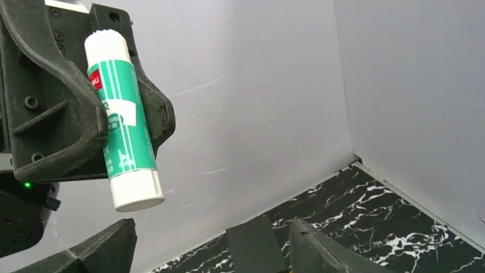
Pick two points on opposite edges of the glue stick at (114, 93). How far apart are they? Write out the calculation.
Real span ≈ 7.6 cm
Endpoints: (100, 30), (140, 209)
Span in pixels = √((140 − 100)² + (209 − 30)²) = 183 px
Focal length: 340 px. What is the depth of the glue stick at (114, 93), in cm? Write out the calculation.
Distance = focal length × real span / span in pixels = 340 × 7.6 / 183 = 14.1 cm
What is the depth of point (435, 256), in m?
0.59
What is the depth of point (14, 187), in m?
0.26
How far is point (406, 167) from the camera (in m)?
0.70
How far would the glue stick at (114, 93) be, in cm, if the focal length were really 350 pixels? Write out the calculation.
Distance = focal length × real span / span in pixels = 350 × 7.6 / 183 = 14.5 cm
